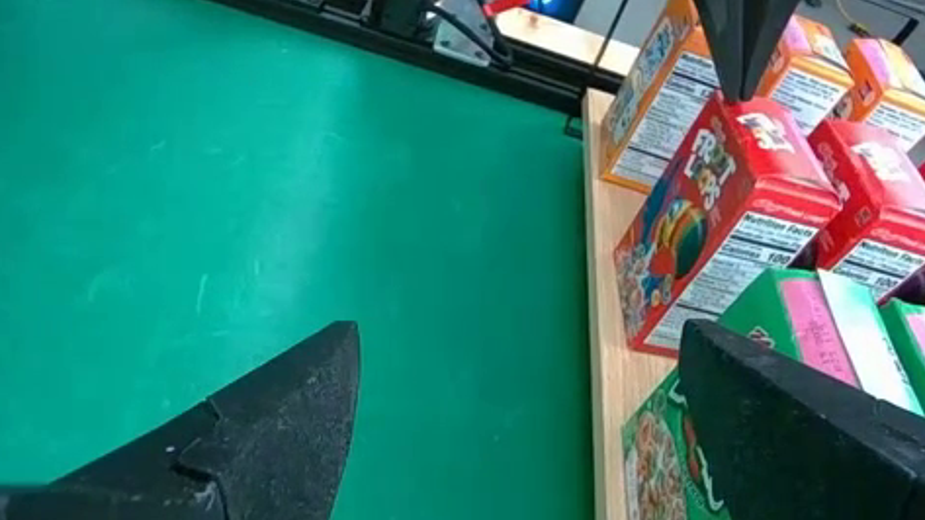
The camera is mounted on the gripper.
how far the orange box at <890, 102> from gripper fingers
[mm] A rough figure will do.
363 mm
